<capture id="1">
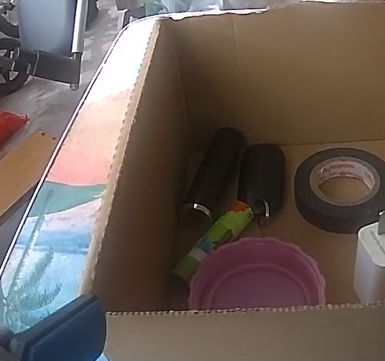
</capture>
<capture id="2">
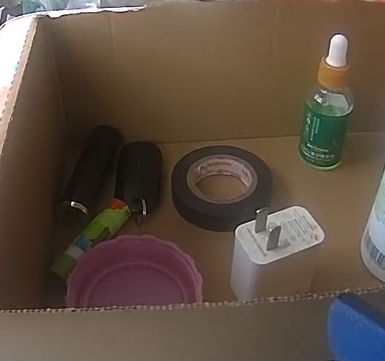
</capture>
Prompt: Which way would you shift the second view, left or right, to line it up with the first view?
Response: right

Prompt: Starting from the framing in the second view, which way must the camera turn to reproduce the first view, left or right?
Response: left

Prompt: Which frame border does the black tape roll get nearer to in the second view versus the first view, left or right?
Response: left

